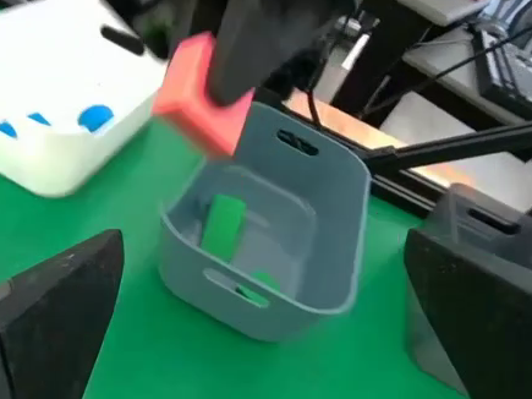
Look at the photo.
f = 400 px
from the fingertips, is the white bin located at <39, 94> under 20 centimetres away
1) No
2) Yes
1
